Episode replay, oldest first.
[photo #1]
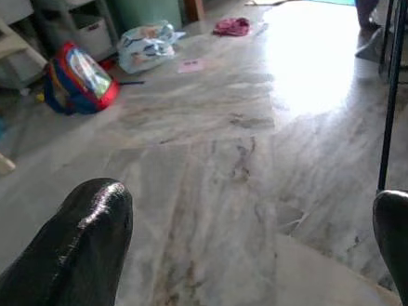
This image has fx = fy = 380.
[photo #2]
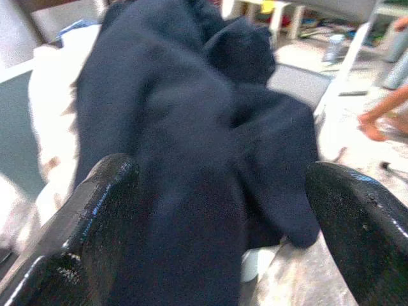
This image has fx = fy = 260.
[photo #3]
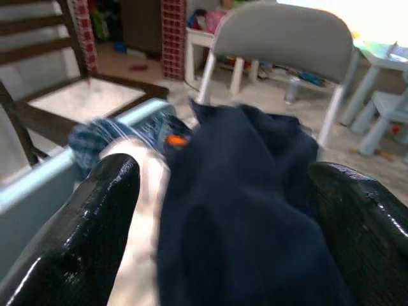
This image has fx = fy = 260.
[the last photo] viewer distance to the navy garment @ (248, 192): 159mm
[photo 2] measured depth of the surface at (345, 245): 76mm
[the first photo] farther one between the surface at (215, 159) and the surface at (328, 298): the surface at (215, 159)
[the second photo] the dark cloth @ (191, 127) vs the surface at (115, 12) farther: the surface at (115, 12)
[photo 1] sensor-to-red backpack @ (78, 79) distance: 1584mm
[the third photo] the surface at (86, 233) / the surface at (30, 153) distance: 1095mm
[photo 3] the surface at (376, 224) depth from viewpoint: 64mm
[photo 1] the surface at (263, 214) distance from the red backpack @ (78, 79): 986mm
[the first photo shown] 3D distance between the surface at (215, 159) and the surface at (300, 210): 353mm
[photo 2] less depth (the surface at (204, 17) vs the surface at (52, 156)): the surface at (52, 156)
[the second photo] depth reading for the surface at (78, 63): 221mm
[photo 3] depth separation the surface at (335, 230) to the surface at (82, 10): 976mm
